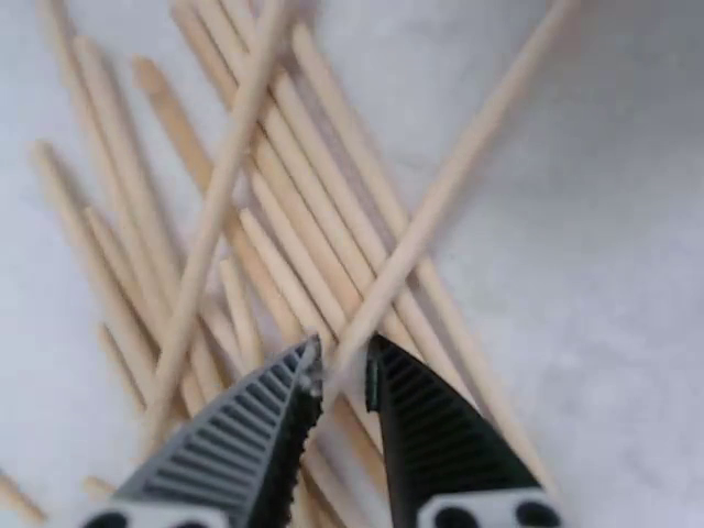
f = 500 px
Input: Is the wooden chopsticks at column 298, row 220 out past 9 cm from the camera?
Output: yes
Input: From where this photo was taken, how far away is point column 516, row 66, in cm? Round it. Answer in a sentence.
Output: The z-distance from the camera to point column 516, row 66 is 11 cm.
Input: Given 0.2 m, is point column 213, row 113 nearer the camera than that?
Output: yes
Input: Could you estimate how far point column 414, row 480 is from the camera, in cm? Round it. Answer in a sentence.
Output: The estimated depth of point column 414, row 480 from the camera is 9 cm.
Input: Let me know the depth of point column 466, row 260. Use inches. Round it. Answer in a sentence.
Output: The z-distance from the camera to point column 466, row 260 is 5 in.
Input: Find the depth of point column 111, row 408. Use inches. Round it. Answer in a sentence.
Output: Point column 111, row 408 sits 6 in from the camera.
